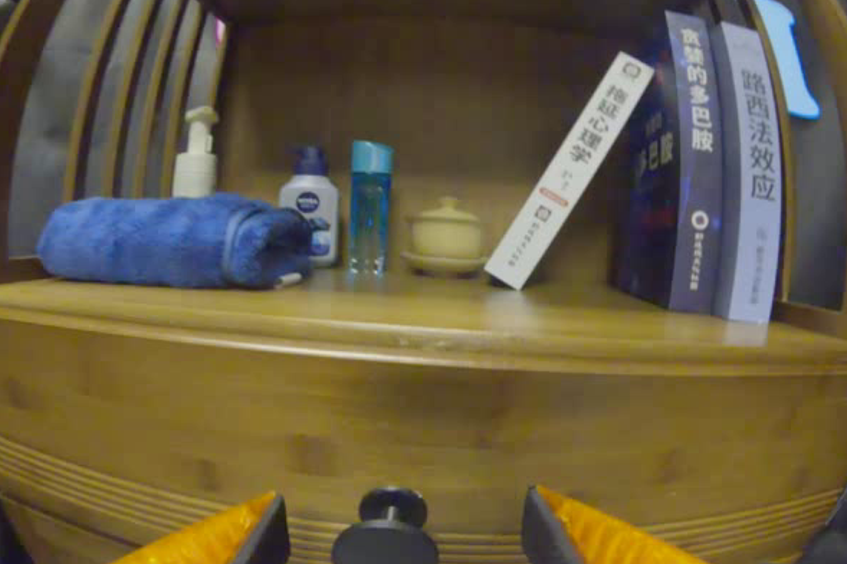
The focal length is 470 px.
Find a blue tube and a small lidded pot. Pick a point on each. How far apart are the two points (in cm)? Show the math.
Blue tube: at (370, 206), depth ≈ 43.4 cm
Small lidded pot: at (447, 235), depth ≈ 40.8 cm
Difference in the image plane ≈ 8.1 cm
Depth difference = 43.4 − 40.8 = 2.6 cm
Straight-line distance = √(difference in the image plane² + depth difference²) = √(8.1² + 2.6²) = 8.5 cm
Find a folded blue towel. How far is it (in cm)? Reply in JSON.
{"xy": [171, 240], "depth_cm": 24.0}
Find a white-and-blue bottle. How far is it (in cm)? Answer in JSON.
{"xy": [314, 203], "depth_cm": 44.4}
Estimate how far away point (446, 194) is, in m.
0.51
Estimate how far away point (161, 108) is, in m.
0.38
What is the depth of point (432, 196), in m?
0.51
